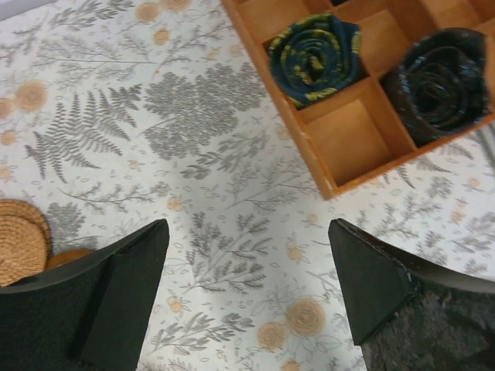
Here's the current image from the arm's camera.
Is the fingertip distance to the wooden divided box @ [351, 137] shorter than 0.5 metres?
Yes.

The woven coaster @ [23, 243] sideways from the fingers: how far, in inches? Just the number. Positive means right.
-9.7

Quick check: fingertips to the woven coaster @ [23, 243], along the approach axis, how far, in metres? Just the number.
0.082

